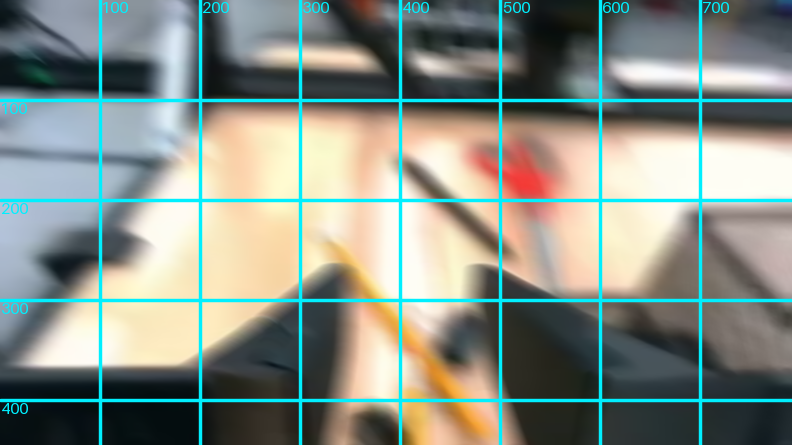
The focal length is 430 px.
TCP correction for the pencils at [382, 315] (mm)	left: 4 and down: 93
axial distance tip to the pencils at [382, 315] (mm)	119
